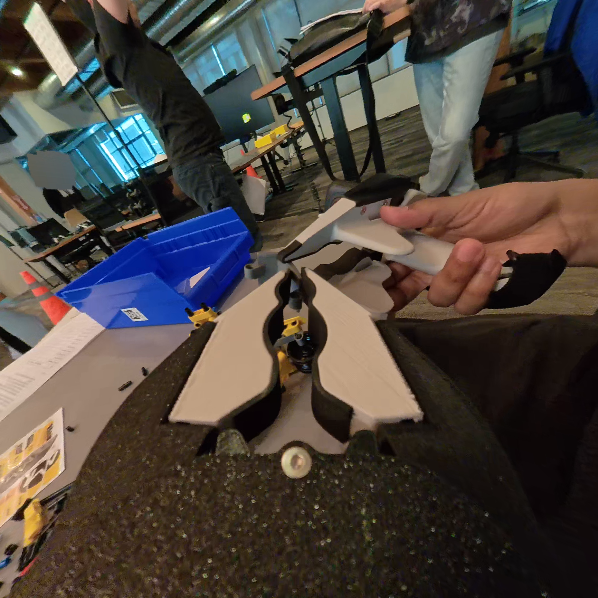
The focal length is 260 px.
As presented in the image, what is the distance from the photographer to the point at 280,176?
4.085 meters

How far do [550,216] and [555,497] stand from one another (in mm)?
169

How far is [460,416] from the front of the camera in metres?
0.065

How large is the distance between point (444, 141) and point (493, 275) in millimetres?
1433

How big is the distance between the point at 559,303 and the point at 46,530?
145.6 centimetres

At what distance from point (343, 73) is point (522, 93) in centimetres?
105.3

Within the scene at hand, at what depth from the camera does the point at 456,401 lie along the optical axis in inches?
2.71

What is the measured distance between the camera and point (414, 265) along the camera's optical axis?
0.192 metres

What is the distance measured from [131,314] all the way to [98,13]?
57.28 inches

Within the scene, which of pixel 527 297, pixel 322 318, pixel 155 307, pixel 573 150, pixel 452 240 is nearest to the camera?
pixel 322 318

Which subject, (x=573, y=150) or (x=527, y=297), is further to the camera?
(x=573, y=150)

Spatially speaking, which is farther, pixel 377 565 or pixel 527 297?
pixel 527 297

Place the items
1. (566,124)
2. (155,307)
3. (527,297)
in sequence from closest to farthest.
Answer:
1. (527,297)
2. (155,307)
3. (566,124)

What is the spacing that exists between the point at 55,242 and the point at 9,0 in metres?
2.858

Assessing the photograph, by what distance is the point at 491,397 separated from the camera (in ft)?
0.893

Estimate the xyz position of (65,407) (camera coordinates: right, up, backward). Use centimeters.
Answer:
(-32.1, -14.8, -35.4)

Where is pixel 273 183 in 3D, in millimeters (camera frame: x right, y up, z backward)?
(-405, 1785, -3964)

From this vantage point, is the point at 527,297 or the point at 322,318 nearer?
the point at 322,318

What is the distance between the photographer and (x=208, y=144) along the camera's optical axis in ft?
4.496

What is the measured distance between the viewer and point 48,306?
2.384m

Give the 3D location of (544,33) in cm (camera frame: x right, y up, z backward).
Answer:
(324.3, 353.3, -343.6)

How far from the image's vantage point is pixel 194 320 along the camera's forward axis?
25.1cm

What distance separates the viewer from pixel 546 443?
19.2 cm
